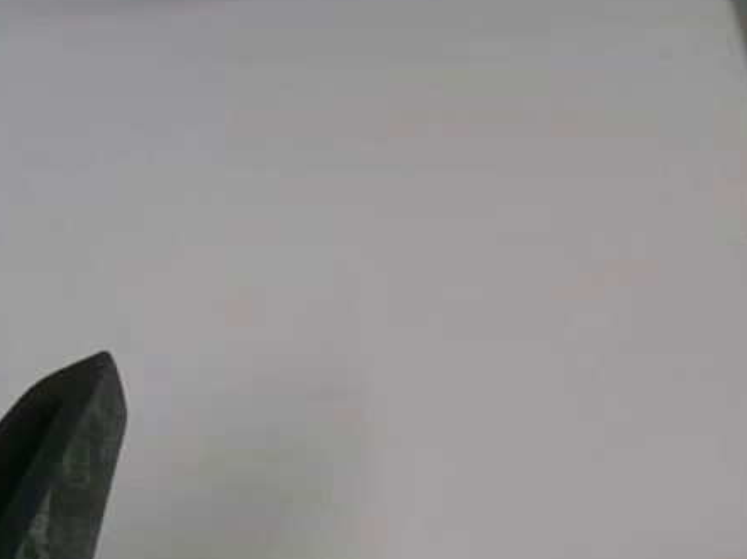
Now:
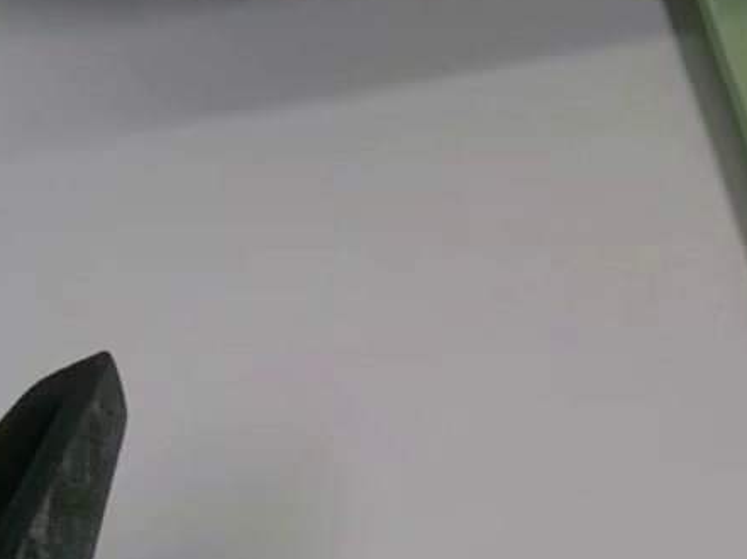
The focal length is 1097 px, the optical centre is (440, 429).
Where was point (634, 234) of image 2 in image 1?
[657, 131]
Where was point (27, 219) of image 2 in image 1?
[12, 102]
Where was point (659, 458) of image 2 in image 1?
[677, 369]
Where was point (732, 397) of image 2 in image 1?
out of view
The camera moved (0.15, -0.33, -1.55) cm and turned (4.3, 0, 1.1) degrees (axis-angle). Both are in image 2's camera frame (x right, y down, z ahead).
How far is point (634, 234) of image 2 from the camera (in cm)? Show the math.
Match in image 1: (657, 131)
Lens distortion: small
Corrected for the turn = (657, 131) rotated by (-4.3, 0, -1.1) degrees = (648, 214)
Disparity in y = 214 - 234 = -20 px
Pixels from centre = 214 - 429 = -215 px
Depth = (focal length × move down - pixels from centre × move ahead) / disparity = (1097 × (-0.33) - (-215) × (-1.55)) / (-20) = (-362.01 - 333.25) / (-20) = -695.26 / (-20) = 34.8 cm
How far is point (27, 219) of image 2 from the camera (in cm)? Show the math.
Match in image 1: (12, 102)
Lens distortion: small
Corrected for the turn = (12, 102) rotated by (-4.3, 0, -1.1) degrees = (15, 198)
Disparity in y = 198 - 219 = -21 px
Pixels from centre = 198 - 429 = -231 px
Depth = (focal length × move down - pixels from centre × move ahead) / disparity = (1097 × (-0.33) - (-231) × (-1.55)) / (-21) = (-362.01 - 358.05) / (-21) = -720.06 / (-21) = 34.3 cm
